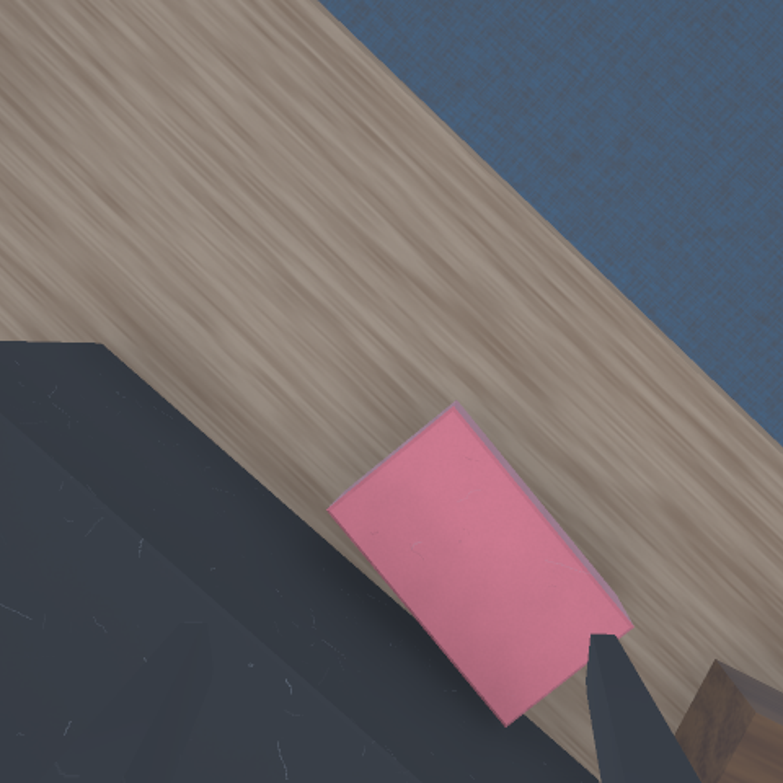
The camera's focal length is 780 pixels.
Query: Which way to the block located at (480, 563) from the tool tip, left or right?
Result: right
Query: hmm, the block located at (762, 736)... left of my hand or right?
Result: right
Query: Is the fingertip distance to the spot at (351, 685) shorter than 3 in?
Result: Yes
